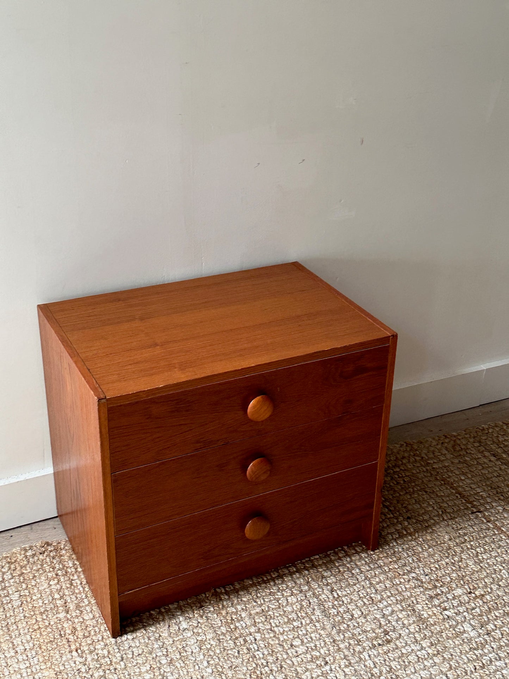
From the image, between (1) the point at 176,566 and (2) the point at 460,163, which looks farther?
(2) the point at 460,163

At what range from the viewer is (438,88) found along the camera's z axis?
1538 millimetres

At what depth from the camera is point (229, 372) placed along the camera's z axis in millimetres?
1104

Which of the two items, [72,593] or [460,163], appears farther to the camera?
[460,163]

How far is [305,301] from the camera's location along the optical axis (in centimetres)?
133

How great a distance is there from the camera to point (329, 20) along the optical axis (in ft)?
4.47

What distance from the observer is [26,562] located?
1.39 meters

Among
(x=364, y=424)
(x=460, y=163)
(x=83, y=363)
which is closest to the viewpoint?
(x=83, y=363)

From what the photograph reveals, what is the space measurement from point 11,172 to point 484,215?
112cm

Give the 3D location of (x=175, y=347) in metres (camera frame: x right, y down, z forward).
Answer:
(-0.13, 0.01, 1.16)

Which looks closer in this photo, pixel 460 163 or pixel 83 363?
pixel 83 363

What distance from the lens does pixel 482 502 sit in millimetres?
1582

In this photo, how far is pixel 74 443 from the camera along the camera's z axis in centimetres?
122

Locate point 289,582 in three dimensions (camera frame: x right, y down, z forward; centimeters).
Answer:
(7, 47, 135)

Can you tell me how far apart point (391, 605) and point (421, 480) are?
40 cm

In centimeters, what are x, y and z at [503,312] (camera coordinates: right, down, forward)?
(67, -7, 189)

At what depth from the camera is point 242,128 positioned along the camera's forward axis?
4.50 feet

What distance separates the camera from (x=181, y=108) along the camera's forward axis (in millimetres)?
1302

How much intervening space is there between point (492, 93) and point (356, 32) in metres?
0.40

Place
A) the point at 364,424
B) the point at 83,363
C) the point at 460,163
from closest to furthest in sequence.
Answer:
1. the point at 83,363
2. the point at 364,424
3. the point at 460,163

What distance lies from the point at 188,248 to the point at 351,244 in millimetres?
392

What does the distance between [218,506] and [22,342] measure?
492 millimetres

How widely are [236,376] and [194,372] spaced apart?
0.22 ft
